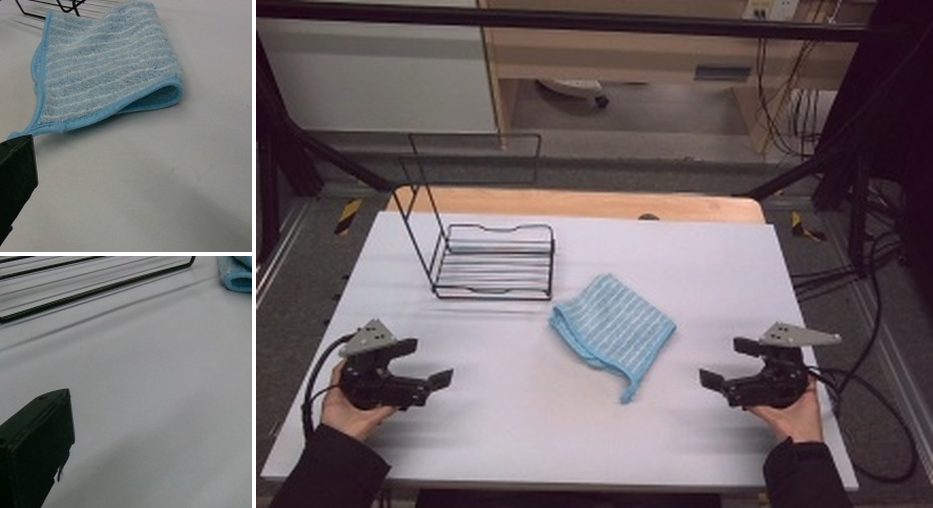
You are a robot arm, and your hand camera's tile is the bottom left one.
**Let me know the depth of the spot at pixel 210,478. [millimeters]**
~129 mm

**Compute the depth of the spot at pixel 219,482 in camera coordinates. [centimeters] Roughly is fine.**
~13 cm

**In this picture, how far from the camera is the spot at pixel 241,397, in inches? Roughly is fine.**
~6 in

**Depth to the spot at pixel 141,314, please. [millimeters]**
~208 mm

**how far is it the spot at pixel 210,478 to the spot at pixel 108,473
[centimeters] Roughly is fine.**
~6 cm

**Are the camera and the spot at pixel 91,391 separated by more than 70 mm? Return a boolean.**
true

